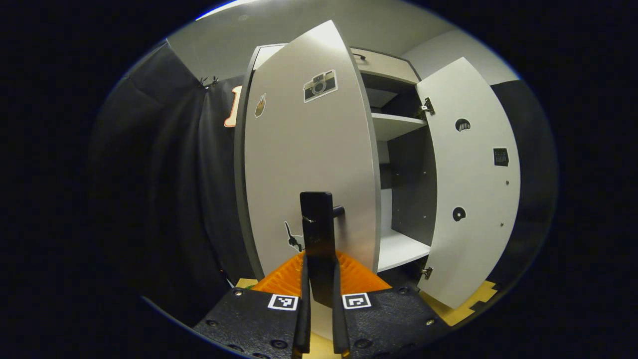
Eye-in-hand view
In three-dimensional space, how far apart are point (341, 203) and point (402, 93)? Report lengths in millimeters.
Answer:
Roughly 540 mm
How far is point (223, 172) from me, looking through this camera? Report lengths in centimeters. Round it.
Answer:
Roughly 66 cm
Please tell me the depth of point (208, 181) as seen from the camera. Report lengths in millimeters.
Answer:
Roughly 645 mm
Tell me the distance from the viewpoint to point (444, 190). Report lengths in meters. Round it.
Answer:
Roughly 0.33 m
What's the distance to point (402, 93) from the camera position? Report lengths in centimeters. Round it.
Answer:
Roughly 42 cm
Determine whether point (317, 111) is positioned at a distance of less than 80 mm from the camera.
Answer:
No
